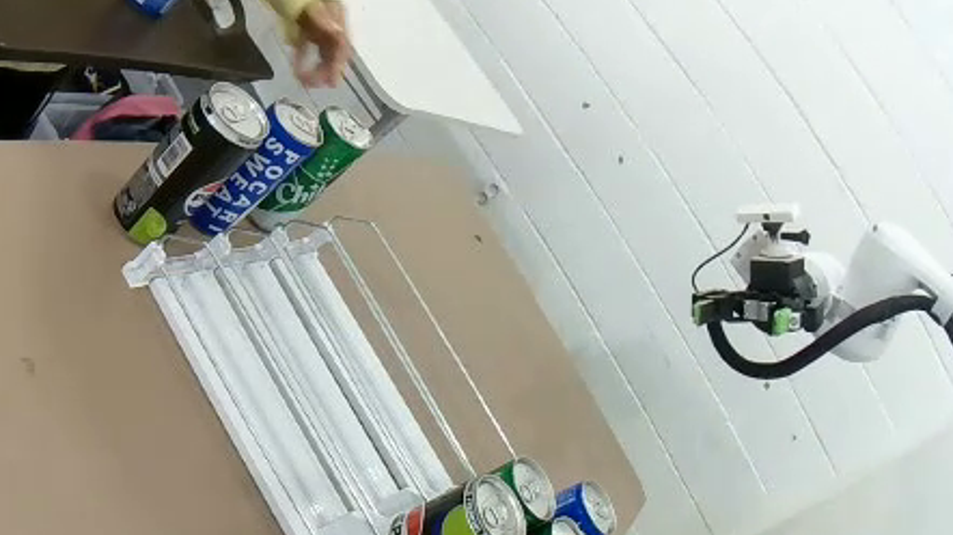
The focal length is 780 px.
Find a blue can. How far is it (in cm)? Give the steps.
Pixel: (298, 134)
Opposite edges: (215, 234), (307, 108)
Size in pixels = √((307 − 215)² + (234 − 108)²) = 156 px
True size ≈ 12.7 cm
Distance from the camera = focal length × true size ÷ size in pixels = 780 × 12.7 ÷ 156 = 63.5 cm
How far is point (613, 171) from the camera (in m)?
1.90
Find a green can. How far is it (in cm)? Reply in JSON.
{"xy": [346, 145], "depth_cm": 65.0}
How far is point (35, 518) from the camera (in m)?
0.42
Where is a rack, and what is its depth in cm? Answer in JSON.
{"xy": [330, 441], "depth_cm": 63.4}
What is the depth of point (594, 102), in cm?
189.4
